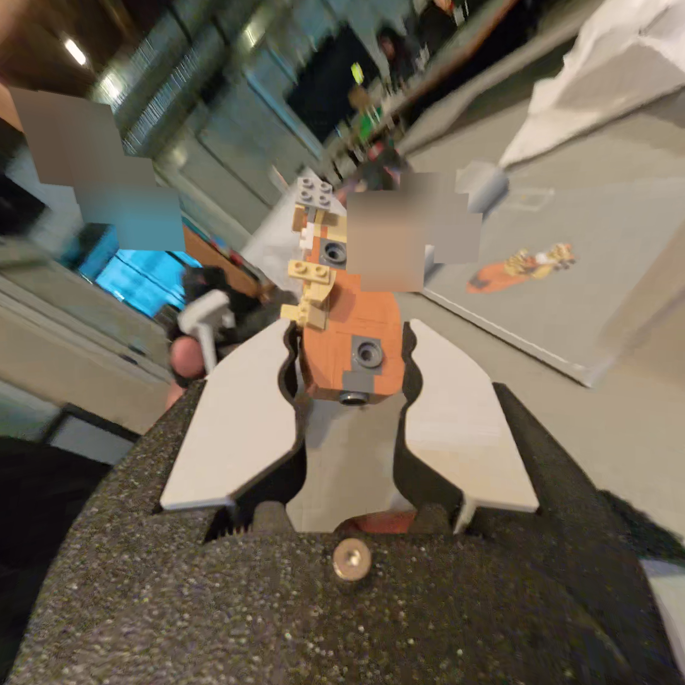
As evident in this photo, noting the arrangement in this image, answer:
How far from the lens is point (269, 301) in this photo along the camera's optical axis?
257 millimetres

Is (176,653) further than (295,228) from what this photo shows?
No

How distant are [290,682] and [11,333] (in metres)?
3.463

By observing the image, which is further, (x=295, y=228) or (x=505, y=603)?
(x=295, y=228)

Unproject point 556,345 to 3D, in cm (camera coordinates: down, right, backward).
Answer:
(0.1, 11.6, -16.4)

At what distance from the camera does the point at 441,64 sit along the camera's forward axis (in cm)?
219.0

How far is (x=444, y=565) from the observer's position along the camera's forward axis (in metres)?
0.048

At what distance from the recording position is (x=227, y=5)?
402.9 cm

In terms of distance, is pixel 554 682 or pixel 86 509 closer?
pixel 554 682

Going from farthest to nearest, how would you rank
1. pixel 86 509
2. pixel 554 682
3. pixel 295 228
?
pixel 295 228
pixel 86 509
pixel 554 682

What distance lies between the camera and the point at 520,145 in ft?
1.039

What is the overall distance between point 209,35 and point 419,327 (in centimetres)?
589.6

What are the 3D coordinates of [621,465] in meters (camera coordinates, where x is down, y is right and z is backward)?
(0.048, 0.110, -0.119)

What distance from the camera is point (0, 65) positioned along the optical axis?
94.25 inches

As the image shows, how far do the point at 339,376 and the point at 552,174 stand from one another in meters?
0.279

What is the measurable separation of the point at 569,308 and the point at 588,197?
100 millimetres

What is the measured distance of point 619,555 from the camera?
0.173 feet

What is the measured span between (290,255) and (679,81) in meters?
0.406

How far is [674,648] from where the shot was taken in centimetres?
8.6

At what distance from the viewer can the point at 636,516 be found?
0.107 metres

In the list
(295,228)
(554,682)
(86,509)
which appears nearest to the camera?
(554,682)

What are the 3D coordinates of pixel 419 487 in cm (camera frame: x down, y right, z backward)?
(3.3, 1.8, -7.1)

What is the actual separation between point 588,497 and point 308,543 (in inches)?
2.21
